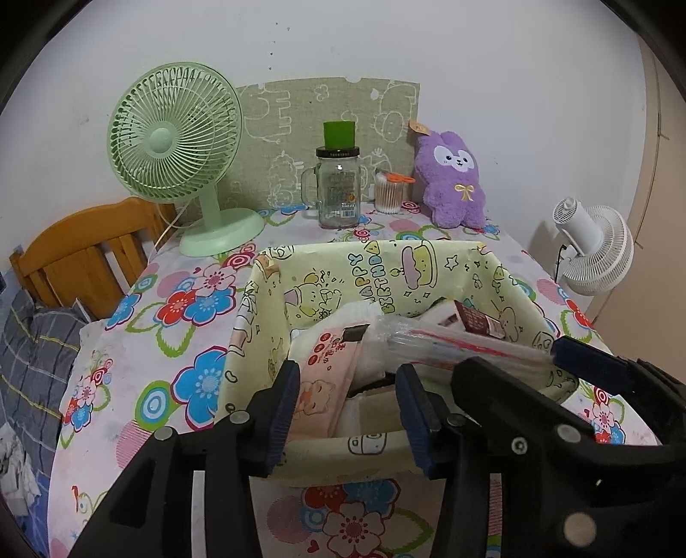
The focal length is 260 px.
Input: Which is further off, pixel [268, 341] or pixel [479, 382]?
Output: pixel [268, 341]
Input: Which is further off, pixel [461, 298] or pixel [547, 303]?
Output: pixel [547, 303]
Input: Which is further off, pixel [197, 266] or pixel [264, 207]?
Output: pixel [264, 207]
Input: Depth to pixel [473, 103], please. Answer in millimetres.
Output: 421mm
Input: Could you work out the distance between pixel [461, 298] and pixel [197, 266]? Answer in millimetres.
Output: 377mm
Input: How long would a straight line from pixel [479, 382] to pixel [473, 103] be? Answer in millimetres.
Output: 636mm
